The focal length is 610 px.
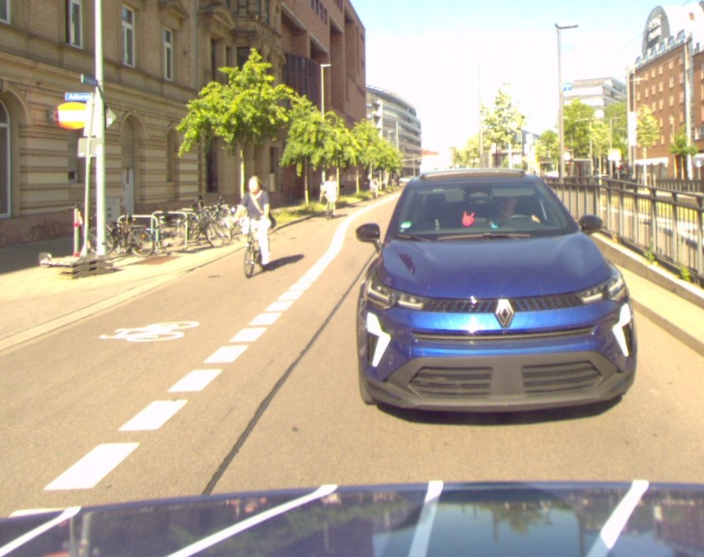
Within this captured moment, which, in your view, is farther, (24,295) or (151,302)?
(24,295)

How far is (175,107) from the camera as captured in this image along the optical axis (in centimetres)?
2361

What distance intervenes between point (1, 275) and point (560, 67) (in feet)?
40.2

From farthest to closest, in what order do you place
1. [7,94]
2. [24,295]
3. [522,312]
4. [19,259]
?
[7,94] → [19,259] → [24,295] → [522,312]

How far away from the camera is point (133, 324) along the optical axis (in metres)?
8.15

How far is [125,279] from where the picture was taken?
38.0ft

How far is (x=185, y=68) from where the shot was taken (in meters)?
24.3

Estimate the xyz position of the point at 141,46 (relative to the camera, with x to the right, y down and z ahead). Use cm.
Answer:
(-704, -801, 2099)

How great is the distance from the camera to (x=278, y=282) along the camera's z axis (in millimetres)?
10558

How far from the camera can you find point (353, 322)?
3.84 meters

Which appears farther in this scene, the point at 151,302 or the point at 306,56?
the point at 306,56

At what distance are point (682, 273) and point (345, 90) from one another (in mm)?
58636

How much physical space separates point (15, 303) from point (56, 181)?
854 centimetres

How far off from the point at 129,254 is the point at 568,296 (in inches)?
447

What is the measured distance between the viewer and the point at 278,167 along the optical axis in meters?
37.7

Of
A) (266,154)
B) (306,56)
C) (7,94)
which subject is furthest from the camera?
(306,56)

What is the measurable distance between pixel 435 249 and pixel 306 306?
385 centimetres

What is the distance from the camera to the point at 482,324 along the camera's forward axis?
11.1 ft

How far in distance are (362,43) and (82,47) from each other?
59147mm

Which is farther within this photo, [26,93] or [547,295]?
[26,93]

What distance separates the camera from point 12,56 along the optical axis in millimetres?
15194

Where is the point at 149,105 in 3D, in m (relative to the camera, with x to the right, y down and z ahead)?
(-6.89, -6.16, 21.69)

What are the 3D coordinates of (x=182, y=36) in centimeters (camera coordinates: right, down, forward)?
(-655, -964, 2401)
